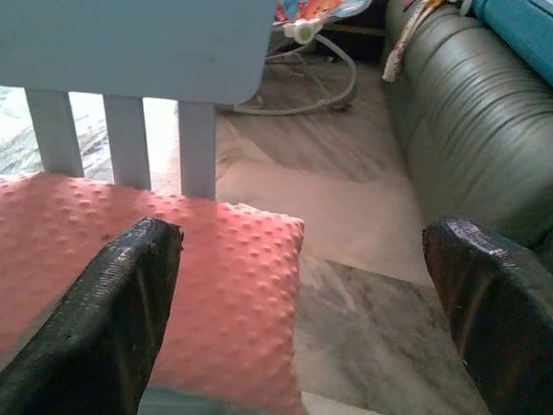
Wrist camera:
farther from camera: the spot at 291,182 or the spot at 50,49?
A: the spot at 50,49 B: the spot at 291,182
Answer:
B: the spot at 291,182
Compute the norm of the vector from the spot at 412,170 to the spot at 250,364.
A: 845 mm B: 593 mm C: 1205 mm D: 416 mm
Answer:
A: 845 mm
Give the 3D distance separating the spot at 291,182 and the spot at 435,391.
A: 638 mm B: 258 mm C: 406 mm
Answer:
A: 638 mm
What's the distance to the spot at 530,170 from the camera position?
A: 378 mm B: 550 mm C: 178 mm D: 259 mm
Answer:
B: 550 mm
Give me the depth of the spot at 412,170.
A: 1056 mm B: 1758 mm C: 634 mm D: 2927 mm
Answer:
A: 1056 mm
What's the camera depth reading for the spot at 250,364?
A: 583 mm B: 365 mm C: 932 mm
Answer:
B: 365 mm
